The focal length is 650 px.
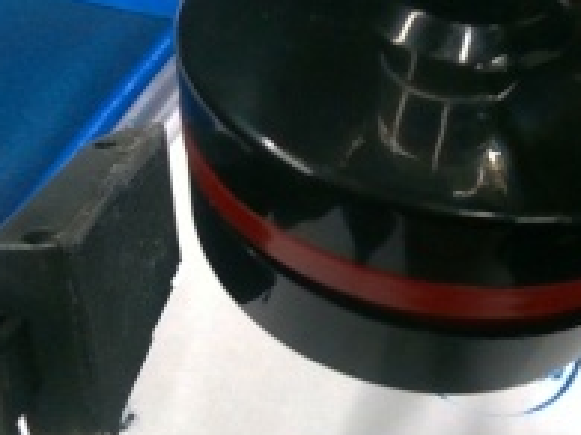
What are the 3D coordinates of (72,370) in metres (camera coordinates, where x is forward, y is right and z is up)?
(0.068, -0.022, -0.016)

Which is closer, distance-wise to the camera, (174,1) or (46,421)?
(46,421)

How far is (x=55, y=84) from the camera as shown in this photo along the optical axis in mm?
196

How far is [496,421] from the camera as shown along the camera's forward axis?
135mm

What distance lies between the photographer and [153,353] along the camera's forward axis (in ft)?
0.512

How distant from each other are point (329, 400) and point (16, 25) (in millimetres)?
158

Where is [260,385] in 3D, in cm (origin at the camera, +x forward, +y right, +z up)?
(14.7, -0.6, -3.8)

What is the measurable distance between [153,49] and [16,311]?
14.8 centimetres

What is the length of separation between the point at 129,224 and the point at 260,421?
0.263 ft

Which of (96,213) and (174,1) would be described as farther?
(174,1)

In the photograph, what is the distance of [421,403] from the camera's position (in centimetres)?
14.0

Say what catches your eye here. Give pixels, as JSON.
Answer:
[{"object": "round black stamp", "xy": [457, 144]}]

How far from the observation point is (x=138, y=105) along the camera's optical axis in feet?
0.620

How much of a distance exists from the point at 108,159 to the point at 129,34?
139 millimetres

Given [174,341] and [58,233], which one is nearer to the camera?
[58,233]

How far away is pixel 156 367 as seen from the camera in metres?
0.154

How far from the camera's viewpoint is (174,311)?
162 millimetres

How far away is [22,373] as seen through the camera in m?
0.066
